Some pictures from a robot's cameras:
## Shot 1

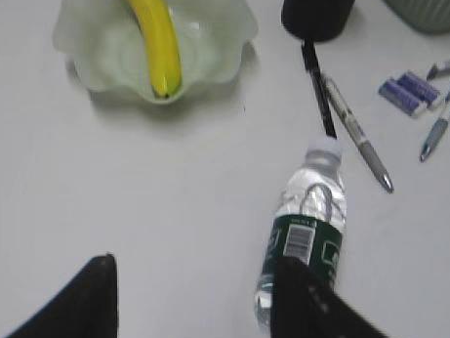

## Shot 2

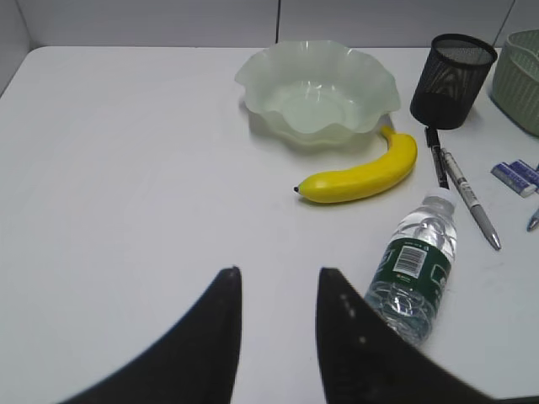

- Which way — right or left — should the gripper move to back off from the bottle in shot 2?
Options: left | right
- left
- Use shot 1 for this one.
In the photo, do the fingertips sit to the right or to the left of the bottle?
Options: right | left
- left
